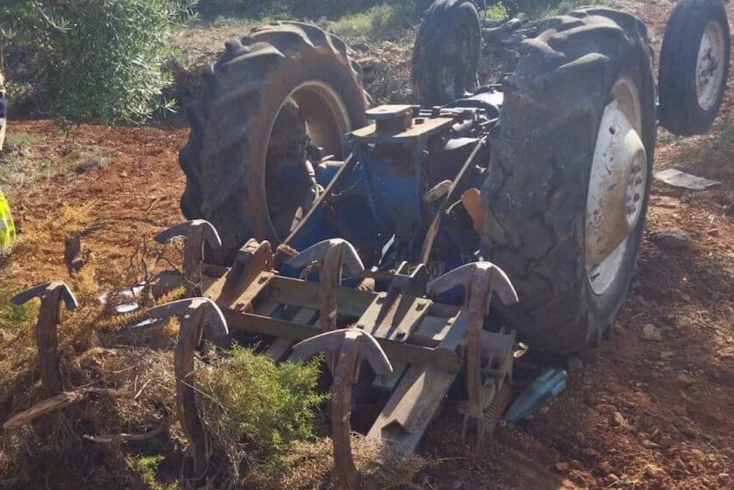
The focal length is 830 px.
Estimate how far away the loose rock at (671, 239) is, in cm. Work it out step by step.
Endpoints: (650, 239), (691, 239)
Real size ~ 27.3 cm
Apparent size = 691 - 650 = 41 px
Depth = focal length * real size / apparent size = 830 * 27.3 / 41 = 552.7 cm
